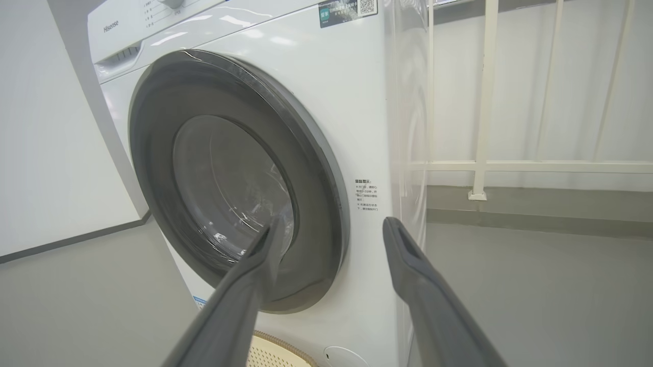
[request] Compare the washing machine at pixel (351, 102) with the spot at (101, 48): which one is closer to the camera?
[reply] the washing machine at pixel (351, 102)
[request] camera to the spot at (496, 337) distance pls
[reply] 61.0 cm
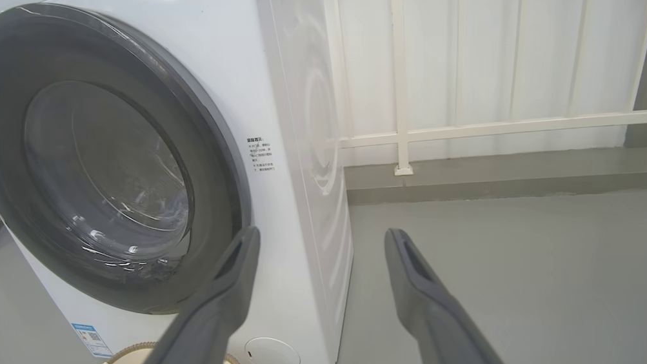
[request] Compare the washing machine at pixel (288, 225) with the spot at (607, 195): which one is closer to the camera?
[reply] the washing machine at pixel (288, 225)
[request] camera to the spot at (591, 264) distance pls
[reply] 80.6 cm
